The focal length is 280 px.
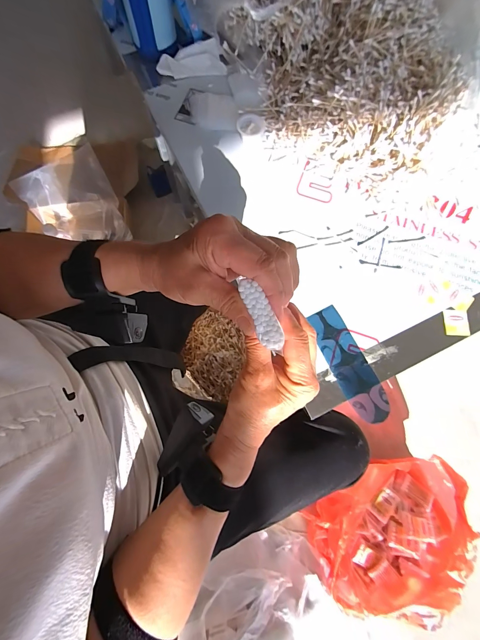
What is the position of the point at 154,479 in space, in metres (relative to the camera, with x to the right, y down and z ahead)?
(-0.087, 0.162, 0.289)

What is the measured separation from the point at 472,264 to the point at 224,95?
1.913ft

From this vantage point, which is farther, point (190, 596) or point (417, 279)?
point (417, 279)

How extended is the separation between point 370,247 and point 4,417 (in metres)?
0.54

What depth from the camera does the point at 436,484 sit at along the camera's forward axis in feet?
2.42

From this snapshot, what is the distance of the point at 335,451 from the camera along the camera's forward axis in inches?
16.20

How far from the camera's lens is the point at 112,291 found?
26.2 centimetres

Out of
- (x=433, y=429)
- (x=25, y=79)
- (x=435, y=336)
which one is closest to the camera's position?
(x=435, y=336)

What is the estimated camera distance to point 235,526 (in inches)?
13.58

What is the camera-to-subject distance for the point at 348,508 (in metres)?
0.60

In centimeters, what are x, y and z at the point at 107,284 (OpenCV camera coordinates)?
(-11.6, -3.1, 25.0)

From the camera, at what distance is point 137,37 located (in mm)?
594

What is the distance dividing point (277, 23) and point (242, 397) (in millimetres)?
698

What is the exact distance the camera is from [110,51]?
1.12m

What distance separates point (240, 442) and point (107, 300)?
0.574ft

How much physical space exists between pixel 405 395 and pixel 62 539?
3.212 ft

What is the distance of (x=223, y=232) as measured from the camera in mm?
194

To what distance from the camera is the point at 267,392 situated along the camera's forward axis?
9.25 inches

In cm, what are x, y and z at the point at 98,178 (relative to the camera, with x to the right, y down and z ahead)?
(-48.1, -48.4, 97.4)

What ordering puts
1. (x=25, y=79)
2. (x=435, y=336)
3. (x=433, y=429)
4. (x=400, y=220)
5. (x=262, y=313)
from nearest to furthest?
(x=262, y=313), (x=435, y=336), (x=400, y=220), (x=433, y=429), (x=25, y=79)

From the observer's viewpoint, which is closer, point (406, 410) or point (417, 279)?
point (417, 279)

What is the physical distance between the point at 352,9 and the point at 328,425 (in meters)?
0.72
